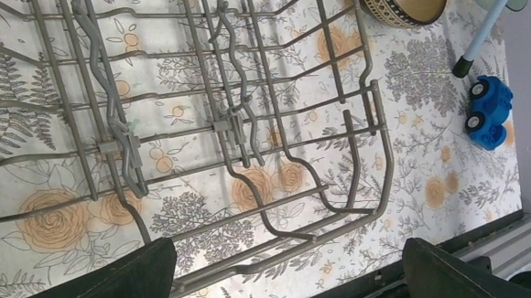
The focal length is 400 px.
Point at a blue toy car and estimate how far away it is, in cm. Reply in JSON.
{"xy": [490, 106], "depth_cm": 52.2}
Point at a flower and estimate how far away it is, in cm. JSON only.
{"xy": [53, 229], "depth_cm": 24.8}
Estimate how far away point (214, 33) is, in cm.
30.8
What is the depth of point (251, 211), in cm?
27.9
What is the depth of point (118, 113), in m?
0.266
